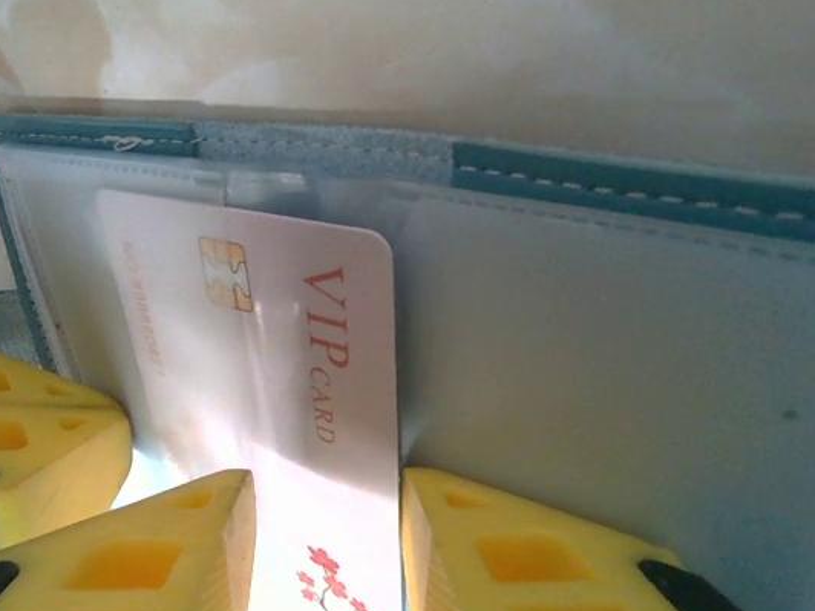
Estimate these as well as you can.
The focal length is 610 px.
Scanning the image column by column from left to right, which do you reach first, the wallet at (605, 316) or the pale VIP card at (258, 313)?
=> the pale VIP card
To avoid crossing, the arm entering from the image's right edge should take which object, the wallet at (605, 316) or the pale VIP card at (258, 313)?
=> the wallet
